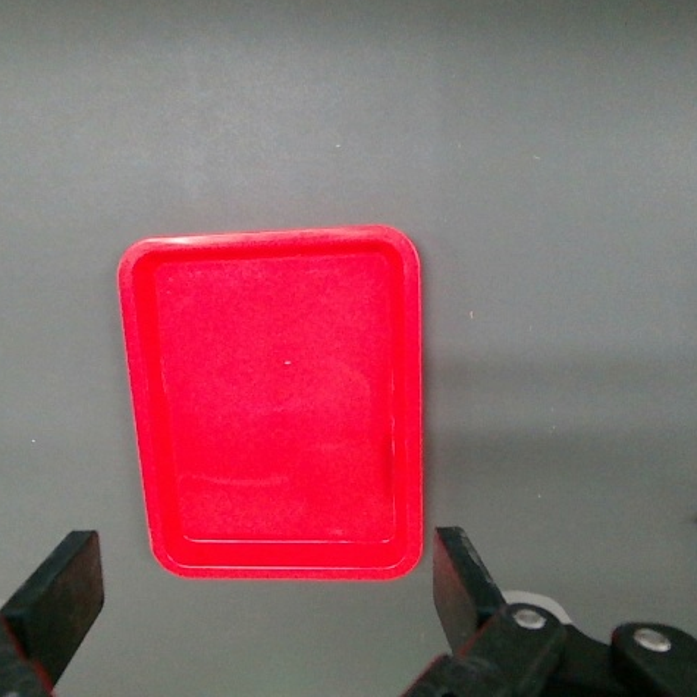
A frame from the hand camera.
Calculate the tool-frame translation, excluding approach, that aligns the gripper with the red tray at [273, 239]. You'd move 0.7 in left and 5.1 in up.
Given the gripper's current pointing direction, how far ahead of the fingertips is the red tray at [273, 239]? Around 13.4 in forward.
